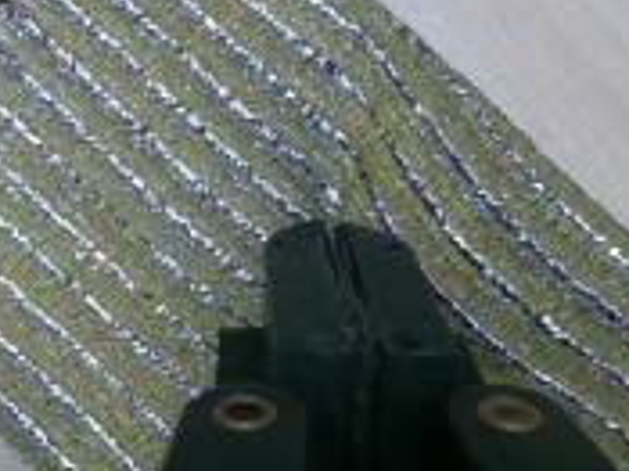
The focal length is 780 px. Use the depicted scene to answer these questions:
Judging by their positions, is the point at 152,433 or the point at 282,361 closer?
the point at 282,361

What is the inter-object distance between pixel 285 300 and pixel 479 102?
0.209 ft

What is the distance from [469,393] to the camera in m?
0.077

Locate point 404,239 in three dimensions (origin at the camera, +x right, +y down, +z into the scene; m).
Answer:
(0.014, 0.001, 0.125)

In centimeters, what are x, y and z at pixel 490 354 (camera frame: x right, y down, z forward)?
(2.6, 1.8, 11.9)

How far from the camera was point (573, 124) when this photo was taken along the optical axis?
146mm

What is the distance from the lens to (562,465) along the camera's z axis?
0.217 feet

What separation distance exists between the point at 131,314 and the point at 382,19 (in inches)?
2.66

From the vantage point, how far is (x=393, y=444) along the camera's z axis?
0.079 metres

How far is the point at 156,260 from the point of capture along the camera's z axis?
121 millimetres

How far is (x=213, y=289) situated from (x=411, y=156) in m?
0.039

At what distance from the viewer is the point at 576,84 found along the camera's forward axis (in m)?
0.148

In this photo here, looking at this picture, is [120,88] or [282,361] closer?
[282,361]

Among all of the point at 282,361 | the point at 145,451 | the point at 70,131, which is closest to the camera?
the point at 282,361

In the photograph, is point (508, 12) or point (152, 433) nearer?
point (152, 433)

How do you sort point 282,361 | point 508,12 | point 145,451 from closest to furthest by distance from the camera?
1. point 282,361
2. point 145,451
3. point 508,12

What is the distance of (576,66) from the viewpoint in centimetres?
14.8

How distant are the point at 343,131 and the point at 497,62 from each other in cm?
3.8

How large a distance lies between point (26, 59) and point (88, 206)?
0.031 m

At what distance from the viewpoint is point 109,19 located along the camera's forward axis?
5.36 inches

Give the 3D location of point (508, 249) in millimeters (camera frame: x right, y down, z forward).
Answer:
(30, 2, 123)

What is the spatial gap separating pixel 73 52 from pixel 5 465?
0.229 ft

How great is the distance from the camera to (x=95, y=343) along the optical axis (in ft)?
0.376
